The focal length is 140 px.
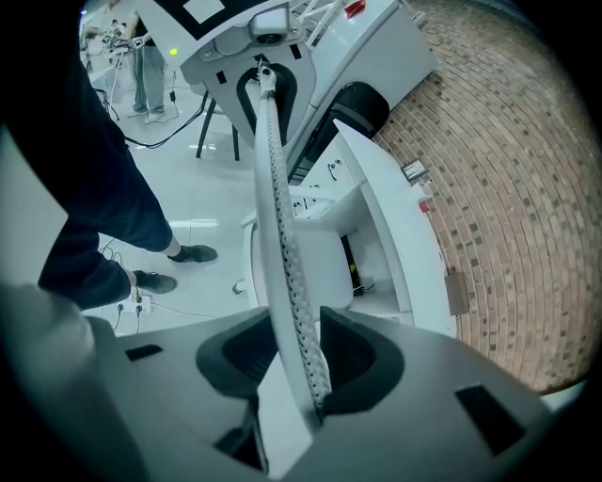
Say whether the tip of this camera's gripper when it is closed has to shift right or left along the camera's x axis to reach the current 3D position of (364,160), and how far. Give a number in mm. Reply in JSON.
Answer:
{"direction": "right", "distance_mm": 260}

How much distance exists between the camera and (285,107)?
0.119m

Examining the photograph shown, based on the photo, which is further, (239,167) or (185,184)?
(239,167)

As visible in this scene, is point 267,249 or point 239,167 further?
point 239,167

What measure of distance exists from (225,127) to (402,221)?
1743 millimetres

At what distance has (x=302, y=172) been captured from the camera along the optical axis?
1.078 meters

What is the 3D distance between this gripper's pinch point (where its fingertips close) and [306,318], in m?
0.037

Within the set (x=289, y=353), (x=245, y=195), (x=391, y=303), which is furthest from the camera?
(x=245, y=195)

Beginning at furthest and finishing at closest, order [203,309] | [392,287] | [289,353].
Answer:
1. [392,287]
2. [203,309]
3. [289,353]

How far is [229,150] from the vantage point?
1.081 m

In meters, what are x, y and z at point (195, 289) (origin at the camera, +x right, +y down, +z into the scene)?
(-0.568, 0.277, 0.650)

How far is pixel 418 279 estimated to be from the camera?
1.170ft

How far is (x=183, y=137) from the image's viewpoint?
2.970 feet

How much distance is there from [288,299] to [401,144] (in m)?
1.201

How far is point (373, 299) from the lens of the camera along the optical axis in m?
0.696

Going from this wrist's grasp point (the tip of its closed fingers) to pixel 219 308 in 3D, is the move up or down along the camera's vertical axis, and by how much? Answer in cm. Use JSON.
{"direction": "down", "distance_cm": 33.0}

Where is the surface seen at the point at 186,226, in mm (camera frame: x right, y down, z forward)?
(-691, -76, 736)

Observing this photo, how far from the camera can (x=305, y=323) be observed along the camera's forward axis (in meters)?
0.071

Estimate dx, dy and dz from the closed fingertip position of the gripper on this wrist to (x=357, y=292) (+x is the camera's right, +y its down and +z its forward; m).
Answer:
(0.439, 0.342, 0.861)

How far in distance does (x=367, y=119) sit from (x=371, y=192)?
68.8 centimetres

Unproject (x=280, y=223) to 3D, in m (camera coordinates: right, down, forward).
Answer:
(-0.012, -0.010, 0.091)

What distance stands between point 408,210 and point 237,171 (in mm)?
1187

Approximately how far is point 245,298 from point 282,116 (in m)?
0.852

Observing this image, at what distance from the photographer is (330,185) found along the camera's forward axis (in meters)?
0.668

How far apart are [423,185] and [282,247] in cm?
95.3

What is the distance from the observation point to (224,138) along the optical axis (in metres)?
1.102

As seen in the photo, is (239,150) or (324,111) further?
(239,150)
